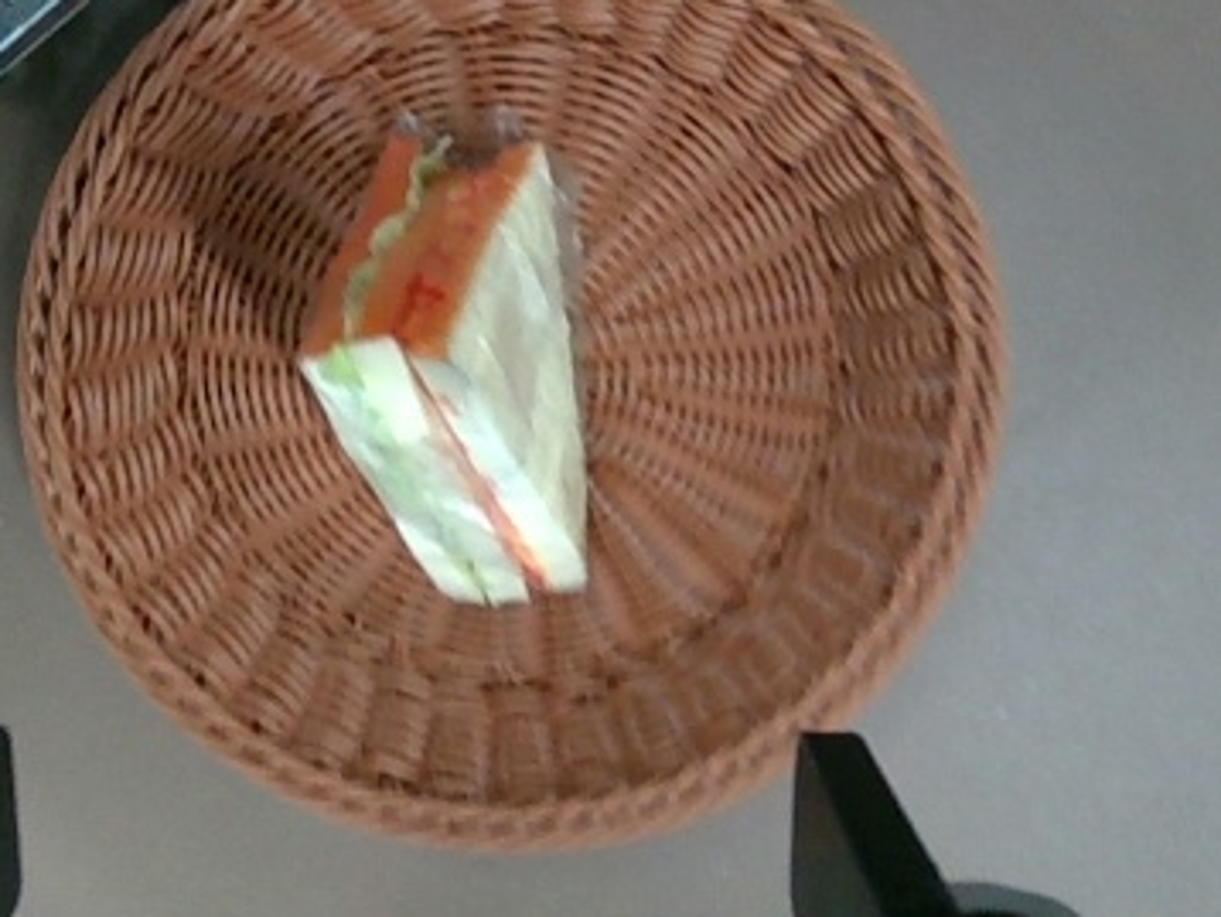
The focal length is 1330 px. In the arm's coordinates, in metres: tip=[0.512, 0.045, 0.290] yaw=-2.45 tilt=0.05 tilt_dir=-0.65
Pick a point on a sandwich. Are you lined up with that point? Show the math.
Sandwich: pixel (455, 380)
Where the gripper would land: (470, 447)
Error right in the picture ≈ -0.003 m
Error up in the picture ≈ 0.022 m
Picture right, in the arm's axes = (cos(yaw), sin(yaw)) = (cos(-2.45), sin(-2.45)) = (-0.770, -0.638)
Picture up, in the arm's axes = (-sin(yaw), cos(yaw)) = (0.638, -0.770)
Move = error right × picture right + error up × picture up = -0.003 × (-0.770, -0.638) + 0.022 × (0.638, -0.770) = (0.016, -0.015) m
Goal = tip + move = (0.512, 0.045) + (0.016, -0.015) = (0.528, 0.030) m
Distance to move = √(0.016² + (-0.015)²) = 0.022 m
Lined up (within 0.02 m)? 0.022 ≥ 0.02, so no
